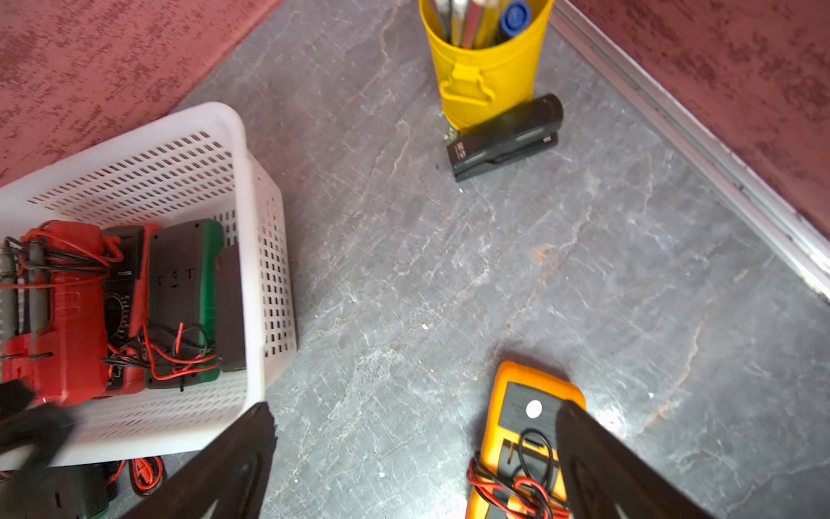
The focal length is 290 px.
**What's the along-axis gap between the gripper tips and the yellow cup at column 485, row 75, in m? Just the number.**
0.180

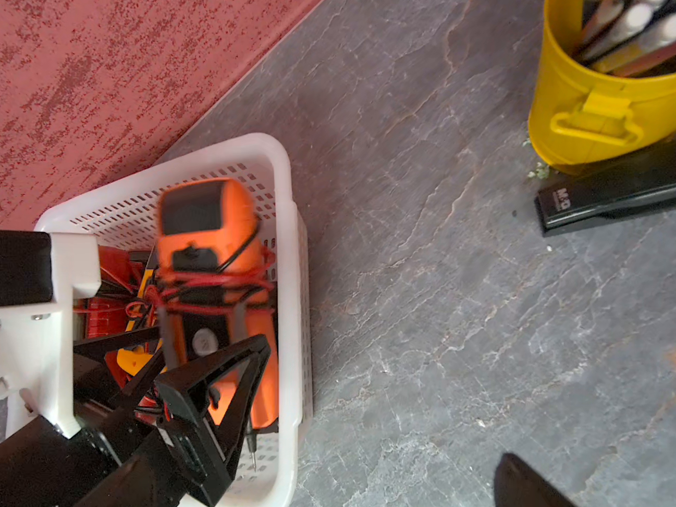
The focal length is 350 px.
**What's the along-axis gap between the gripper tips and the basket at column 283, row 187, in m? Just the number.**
0.193

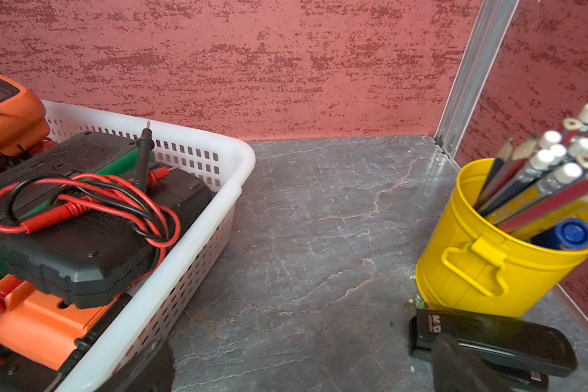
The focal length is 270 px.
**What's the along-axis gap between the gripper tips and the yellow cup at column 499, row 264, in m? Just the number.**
0.076

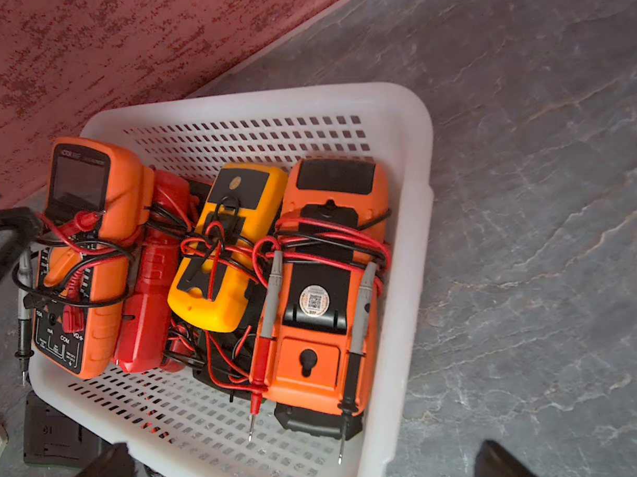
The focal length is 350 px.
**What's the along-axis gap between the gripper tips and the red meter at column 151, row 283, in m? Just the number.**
0.207

